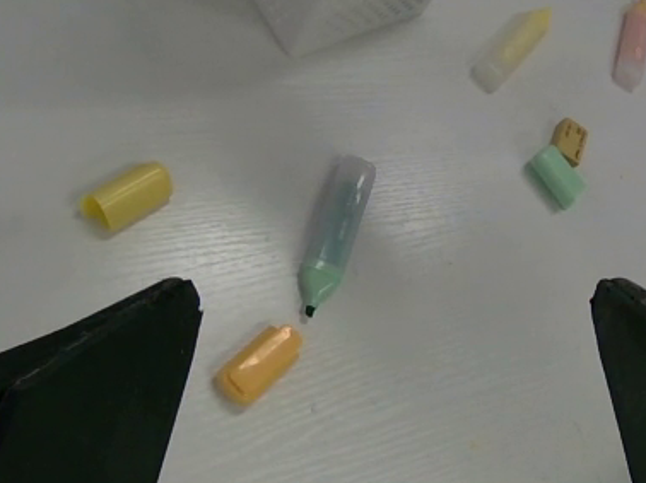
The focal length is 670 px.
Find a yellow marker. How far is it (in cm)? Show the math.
Position in the image: (246, 378)
Edges: (226, 395), (296, 331)
Size in pixels = sqrt((296 - 226)^2 + (395 - 331)^2) = 95 px
Physical size: about 4.7 cm
Distance = focal length * physical size / size in pixels = 670 * 4.7 / 95 = 33.1 cm
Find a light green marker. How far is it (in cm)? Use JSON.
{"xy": [352, 181], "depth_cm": 40.7}
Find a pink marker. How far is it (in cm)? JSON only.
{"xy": [638, 21], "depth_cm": 58.1}
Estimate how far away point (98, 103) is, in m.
0.366
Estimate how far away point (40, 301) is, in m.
0.321
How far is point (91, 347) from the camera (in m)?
0.103
